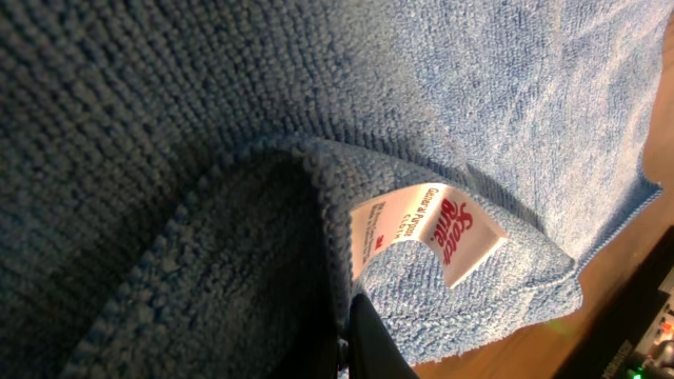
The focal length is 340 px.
The camera depth at the cloth seen at (x=211, y=125) is 6.1 cm.
In this photo, of the spot at pixel (x=653, y=206) and the spot at pixel (x=389, y=82), the one closer to the camera is the spot at pixel (x=389, y=82).
The z-distance from the camera to the spot at pixel (x=617, y=212) is 21.9 cm.
Looking through the camera, the spot at pixel (x=421, y=112) is about 9.1 cm away.
Looking through the camera, the spot at pixel (x=442, y=270) is about 11.1 cm away.
